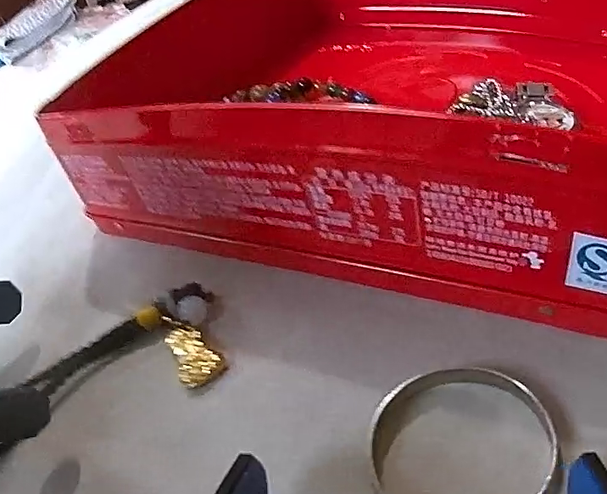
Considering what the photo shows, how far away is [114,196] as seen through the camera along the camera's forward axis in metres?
0.211

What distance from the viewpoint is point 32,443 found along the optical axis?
162mm

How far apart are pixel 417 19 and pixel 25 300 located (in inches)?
11.12

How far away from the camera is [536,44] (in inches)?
10.91

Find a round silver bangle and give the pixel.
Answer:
(465, 457)

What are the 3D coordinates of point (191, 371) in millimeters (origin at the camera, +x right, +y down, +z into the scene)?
(-37, 38, 161)

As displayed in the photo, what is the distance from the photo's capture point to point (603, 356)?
0.422 ft

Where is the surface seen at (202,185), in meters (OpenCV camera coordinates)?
(-0.035, -0.021, 0.176)

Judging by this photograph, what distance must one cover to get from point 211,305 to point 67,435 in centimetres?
7.0

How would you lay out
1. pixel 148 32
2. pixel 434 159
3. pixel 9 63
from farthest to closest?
pixel 9 63 → pixel 148 32 → pixel 434 159

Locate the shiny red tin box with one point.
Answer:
[383, 202]

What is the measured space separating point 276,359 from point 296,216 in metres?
0.045

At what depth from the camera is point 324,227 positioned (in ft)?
0.526

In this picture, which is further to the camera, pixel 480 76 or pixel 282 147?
pixel 480 76

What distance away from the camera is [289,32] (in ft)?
1.124

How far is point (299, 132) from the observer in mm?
139

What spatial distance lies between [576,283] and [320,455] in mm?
84

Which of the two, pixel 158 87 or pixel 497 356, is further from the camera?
pixel 158 87

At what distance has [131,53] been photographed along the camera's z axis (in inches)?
9.72
